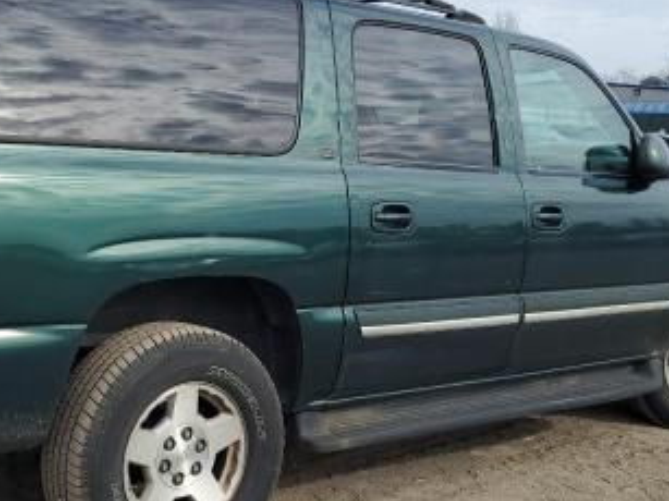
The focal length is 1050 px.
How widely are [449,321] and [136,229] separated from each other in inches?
55.9

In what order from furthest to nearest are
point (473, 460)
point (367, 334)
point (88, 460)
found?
point (473, 460) → point (367, 334) → point (88, 460)

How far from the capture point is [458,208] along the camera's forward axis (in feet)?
13.1

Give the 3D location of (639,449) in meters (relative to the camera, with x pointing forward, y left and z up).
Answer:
(5.07, -1.41, -0.93)

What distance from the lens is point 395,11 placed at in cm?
407

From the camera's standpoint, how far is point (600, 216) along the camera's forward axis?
4.60 meters

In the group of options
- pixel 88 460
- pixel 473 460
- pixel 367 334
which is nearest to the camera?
pixel 88 460

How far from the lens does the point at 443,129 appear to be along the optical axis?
4.11 metres

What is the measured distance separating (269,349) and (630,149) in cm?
205

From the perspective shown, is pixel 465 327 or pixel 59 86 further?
pixel 465 327

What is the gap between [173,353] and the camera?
3.14 metres

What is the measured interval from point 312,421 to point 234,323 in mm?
455

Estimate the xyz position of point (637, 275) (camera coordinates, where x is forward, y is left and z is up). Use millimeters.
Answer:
(4841, -1328, -116)

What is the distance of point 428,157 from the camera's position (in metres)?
4.01

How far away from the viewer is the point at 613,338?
15.7 feet

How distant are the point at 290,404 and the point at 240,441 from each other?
35cm

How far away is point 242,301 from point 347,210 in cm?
47

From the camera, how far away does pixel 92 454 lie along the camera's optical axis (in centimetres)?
298

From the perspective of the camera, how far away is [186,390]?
3.23 m

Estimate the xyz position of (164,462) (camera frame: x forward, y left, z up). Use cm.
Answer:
(322, 53, -66)

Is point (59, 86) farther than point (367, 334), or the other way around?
point (367, 334)

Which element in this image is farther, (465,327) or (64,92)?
(465,327)

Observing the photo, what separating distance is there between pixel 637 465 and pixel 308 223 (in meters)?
2.23
